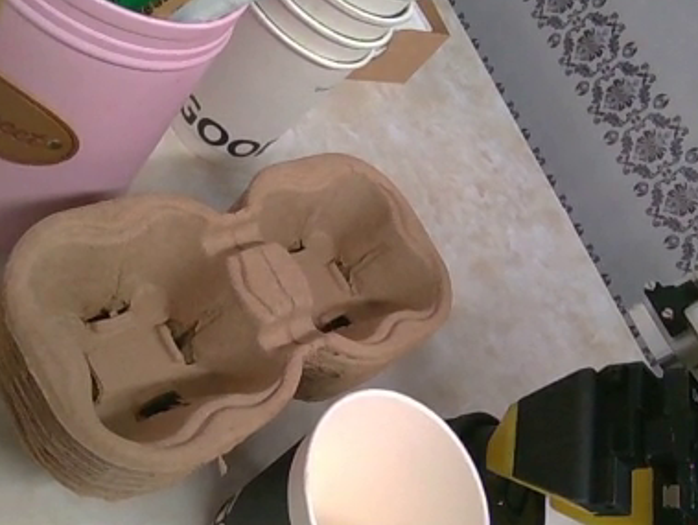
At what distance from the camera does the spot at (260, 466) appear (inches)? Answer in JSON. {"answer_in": 14.3}
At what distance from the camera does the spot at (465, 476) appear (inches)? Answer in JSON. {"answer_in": 11.4}
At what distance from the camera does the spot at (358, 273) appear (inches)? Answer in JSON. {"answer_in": 15.3}
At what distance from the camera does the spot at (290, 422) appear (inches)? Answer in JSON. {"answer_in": 15.2}
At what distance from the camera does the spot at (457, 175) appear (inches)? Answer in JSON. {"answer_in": 24.1}
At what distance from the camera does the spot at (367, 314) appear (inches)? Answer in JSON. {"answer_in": 15.1}
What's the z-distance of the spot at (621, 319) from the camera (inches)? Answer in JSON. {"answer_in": 26.1}
